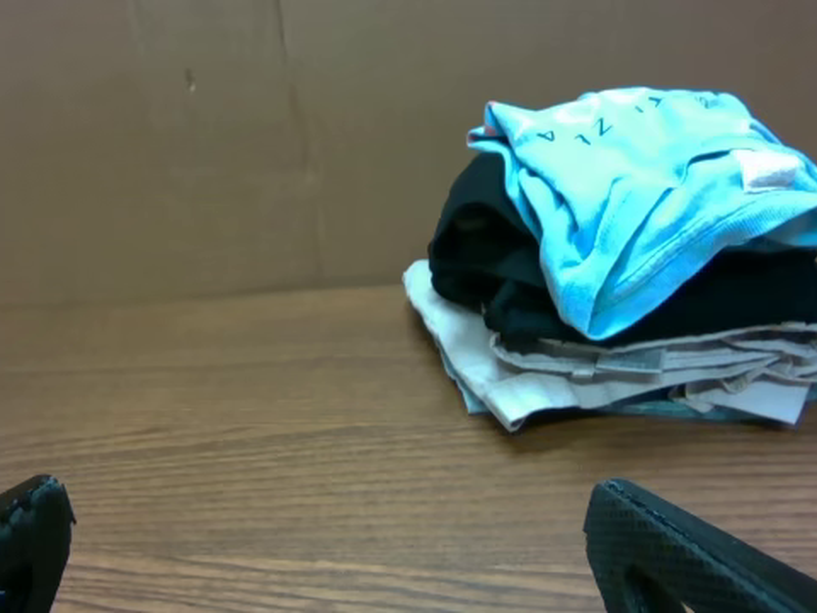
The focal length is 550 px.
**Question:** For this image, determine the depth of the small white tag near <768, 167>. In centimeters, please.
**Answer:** 28.9 cm.

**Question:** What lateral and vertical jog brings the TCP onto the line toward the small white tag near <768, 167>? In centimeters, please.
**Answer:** Right: 23.2 cm, then up: 1.7 cm.

